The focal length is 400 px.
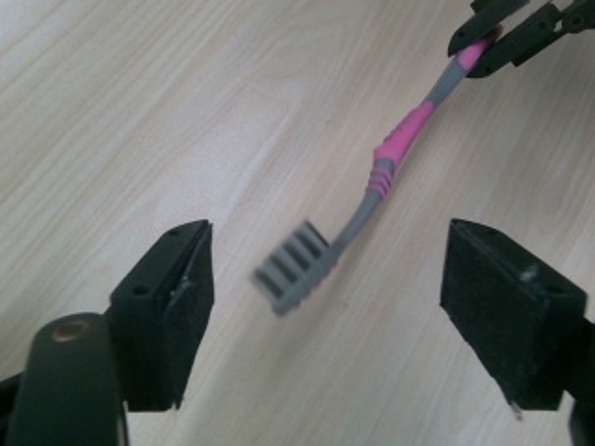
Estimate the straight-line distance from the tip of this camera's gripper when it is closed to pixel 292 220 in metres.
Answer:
0.099

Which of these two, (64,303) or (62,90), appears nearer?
(64,303)

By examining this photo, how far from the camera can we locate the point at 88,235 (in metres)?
0.192

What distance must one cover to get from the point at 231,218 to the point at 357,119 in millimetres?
92

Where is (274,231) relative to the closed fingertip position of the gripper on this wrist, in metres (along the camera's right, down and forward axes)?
(-0.020, -0.002, 0.095)

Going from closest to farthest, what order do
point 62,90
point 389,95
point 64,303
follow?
point 64,303 < point 62,90 < point 389,95

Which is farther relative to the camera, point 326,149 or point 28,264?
point 326,149

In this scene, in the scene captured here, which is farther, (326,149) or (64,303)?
(326,149)

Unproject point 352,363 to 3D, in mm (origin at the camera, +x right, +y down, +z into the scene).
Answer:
(27, 69, 200)

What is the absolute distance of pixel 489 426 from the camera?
20.4 cm

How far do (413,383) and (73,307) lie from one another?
16.8 cm

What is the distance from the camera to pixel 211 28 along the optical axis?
0.227 m

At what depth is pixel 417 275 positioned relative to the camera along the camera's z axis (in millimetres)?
216

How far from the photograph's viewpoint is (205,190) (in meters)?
0.206

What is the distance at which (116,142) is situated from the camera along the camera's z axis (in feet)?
0.670

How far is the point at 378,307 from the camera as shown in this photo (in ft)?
0.682

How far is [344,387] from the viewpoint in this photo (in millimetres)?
196

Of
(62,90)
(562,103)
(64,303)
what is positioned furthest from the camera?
(562,103)

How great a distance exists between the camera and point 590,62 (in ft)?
0.883

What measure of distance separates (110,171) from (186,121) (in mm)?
47

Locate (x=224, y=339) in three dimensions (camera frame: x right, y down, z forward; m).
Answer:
(-0.035, 0.056, 0.192)

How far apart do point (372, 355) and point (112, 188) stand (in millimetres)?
155

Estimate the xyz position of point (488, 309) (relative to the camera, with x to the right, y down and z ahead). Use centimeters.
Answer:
(3.9, 1.8, 8.4)

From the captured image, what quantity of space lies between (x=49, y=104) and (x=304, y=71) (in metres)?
0.137

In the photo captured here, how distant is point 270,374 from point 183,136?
12.9cm

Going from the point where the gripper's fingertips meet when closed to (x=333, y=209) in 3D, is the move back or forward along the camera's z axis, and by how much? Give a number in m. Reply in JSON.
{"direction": "forward", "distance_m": 0.103}

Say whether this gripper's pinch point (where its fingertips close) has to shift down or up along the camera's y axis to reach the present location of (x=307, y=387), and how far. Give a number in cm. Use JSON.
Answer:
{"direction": "down", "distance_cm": 7.3}
